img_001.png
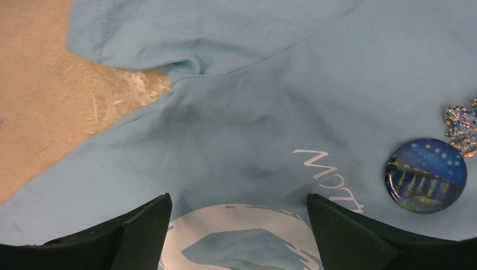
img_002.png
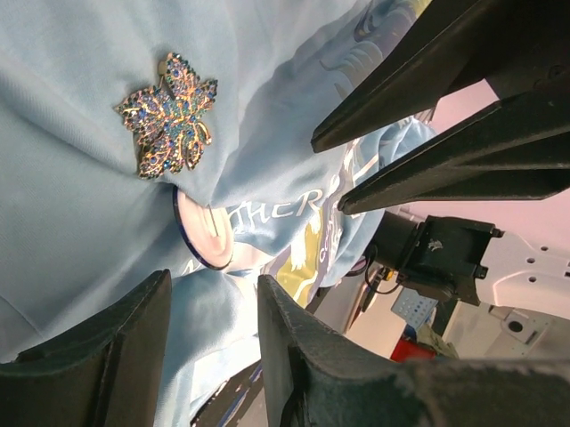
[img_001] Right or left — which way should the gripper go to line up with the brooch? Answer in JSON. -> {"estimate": "right"}
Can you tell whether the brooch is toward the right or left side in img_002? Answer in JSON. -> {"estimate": "left"}
